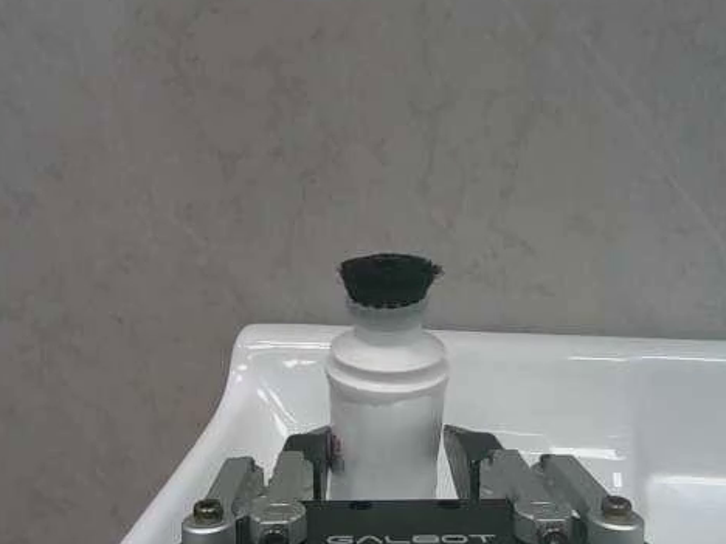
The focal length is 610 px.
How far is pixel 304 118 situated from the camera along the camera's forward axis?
1.073 ft

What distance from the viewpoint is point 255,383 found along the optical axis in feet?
1.074

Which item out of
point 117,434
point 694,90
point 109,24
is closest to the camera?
point 694,90

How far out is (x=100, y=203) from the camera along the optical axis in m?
0.361

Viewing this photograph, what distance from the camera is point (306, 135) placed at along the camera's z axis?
329mm

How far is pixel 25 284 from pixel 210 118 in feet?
0.552

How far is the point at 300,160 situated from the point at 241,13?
3.08 inches

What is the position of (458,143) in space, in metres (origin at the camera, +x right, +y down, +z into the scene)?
(0.049, -0.066, 0.318)

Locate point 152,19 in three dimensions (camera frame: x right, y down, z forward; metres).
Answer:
(-0.110, -0.132, 0.325)

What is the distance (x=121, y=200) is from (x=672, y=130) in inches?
11.70

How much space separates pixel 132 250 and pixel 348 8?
18.4 centimetres

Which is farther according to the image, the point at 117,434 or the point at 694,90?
the point at 117,434

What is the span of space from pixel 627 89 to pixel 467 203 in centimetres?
9.3

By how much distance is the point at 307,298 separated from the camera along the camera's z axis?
35.7 centimetres

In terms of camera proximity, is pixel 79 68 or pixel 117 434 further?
pixel 117 434

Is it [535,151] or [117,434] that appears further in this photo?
[117,434]

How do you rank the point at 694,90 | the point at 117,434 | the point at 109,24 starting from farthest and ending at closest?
the point at 117,434, the point at 109,24, the point at 694,90

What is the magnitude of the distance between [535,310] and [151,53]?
9.81 inches

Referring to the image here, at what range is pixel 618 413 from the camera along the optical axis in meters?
0.312

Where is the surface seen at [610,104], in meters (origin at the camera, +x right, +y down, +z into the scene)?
(0.120, -0.081, 0.302)

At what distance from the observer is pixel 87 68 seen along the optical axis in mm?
338

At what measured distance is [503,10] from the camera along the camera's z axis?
0.976 ft

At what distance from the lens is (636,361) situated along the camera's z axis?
0.318m
